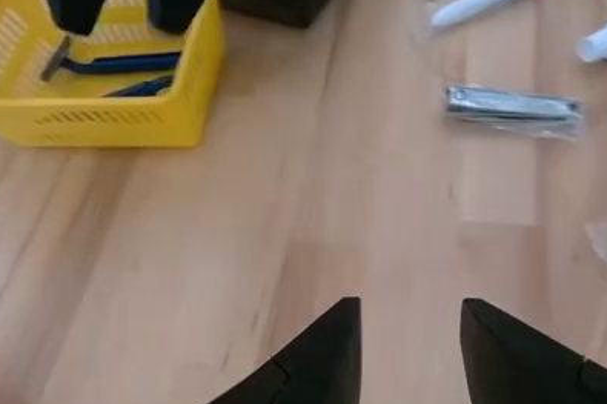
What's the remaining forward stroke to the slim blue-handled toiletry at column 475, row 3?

27.3 cm

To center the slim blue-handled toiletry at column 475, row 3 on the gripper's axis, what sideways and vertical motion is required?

right by 6.2 cm, up by 9.0 cm

